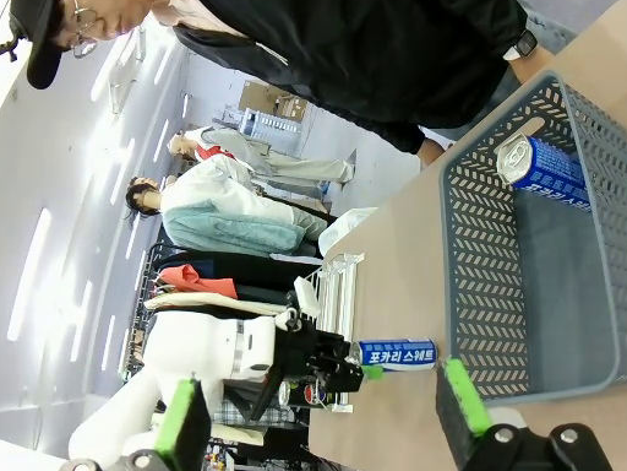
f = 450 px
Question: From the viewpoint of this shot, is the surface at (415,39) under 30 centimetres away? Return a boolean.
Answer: False

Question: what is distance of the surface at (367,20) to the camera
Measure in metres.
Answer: It's about 0.573 metres away.

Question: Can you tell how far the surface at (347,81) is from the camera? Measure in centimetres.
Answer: 65.2 centimetres, roughly.

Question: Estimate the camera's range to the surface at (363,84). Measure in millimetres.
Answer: It's 649 millimetres away.

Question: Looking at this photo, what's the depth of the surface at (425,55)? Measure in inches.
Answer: I'd estimate 24.4 inches.

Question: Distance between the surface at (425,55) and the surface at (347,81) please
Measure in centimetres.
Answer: They're about 12.6 centimetres apart.

